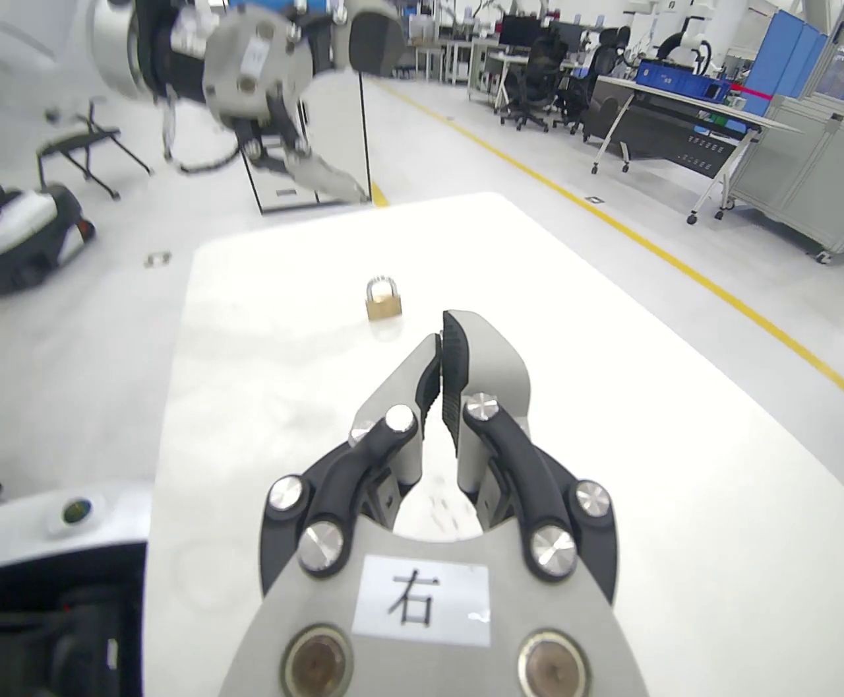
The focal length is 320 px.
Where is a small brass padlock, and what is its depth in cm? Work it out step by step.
Position in the image: (383, 299)
Edges: (365, 300), (399, 294)
Apparent span = √((399 − 365)² + (300 − 294)²) = 35 px
Real span ≈ 4.2 cm
Distance = focal length × real span / apparent span = 320 × 4.2 / 35 = 38.4 cm
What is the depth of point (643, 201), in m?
2.52
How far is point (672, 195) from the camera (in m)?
2.61
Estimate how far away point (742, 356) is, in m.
1.37
